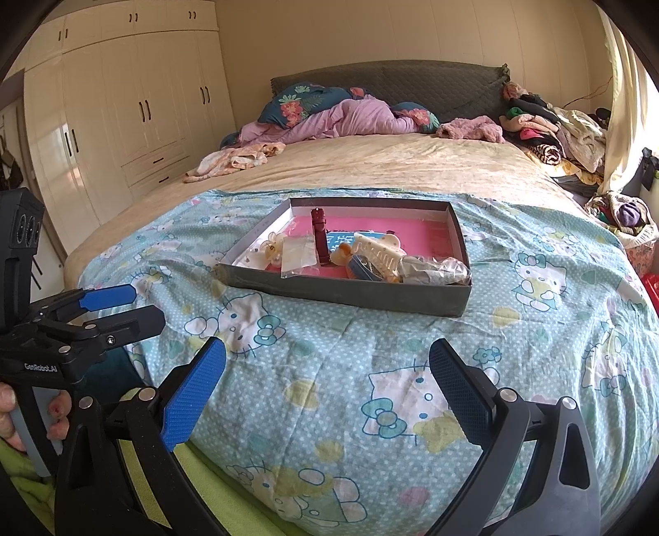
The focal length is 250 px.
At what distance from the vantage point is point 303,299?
0.960 ft

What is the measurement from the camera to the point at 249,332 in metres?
0.264

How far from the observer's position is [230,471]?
0.175 meters

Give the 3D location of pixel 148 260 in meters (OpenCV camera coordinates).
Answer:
(-0.371, -0.021, 0.430)

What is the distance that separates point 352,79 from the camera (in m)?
1.687

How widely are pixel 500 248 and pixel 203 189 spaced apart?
3.143 ft

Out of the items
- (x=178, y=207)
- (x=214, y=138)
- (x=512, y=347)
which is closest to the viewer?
(x=512, y=347)

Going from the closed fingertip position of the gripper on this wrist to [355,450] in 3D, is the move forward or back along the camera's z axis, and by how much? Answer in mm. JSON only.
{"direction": "forward", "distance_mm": 28}

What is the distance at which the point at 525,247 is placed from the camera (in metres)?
0.307

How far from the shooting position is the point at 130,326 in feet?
0.344

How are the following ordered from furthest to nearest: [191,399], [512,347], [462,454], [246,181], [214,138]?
[214,138]
[246,181]
[512,347]
[462,454]
[191,399]

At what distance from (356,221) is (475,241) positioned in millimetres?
205

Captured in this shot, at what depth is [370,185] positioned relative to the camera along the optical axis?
0.579 metres

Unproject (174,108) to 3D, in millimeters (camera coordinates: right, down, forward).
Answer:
(-1500, -1591, 1757)

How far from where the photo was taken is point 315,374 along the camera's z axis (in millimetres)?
216

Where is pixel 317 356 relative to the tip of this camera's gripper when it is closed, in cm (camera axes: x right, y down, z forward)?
(-1.1, 4.4, 9.9)

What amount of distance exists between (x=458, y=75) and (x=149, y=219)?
86.15 inches

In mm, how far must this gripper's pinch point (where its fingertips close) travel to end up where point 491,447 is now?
96

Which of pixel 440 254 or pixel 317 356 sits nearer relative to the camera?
pixel 317 356

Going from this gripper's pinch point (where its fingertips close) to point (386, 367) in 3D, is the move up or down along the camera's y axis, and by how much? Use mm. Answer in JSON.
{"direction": "down", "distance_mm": 52}

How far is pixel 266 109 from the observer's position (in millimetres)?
1312

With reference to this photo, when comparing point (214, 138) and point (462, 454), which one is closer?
point (462, 454)

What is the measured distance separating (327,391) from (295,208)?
36.1 centimetres

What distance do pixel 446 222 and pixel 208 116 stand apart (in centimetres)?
284.6

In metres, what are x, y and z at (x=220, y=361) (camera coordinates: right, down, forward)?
(-0.049, 0.042, 0.103)

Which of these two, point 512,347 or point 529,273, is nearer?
point 512,347

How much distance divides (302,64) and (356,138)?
1.449 meters
